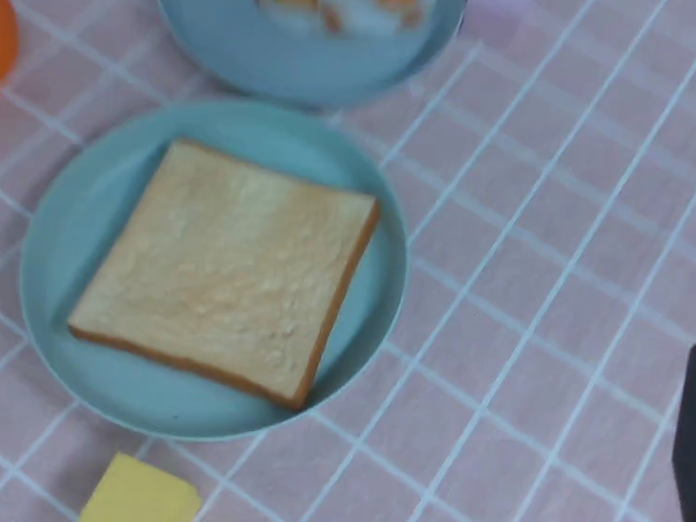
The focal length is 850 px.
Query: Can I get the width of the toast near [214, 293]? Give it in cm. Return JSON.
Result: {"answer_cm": 11.4}
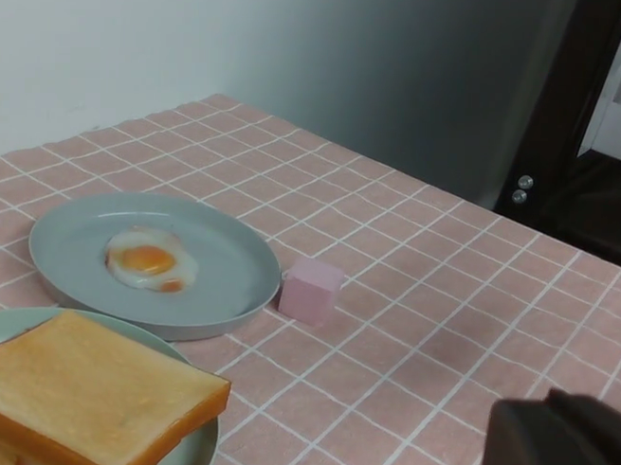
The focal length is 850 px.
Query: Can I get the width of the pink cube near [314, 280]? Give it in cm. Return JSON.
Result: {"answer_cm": 3.9}
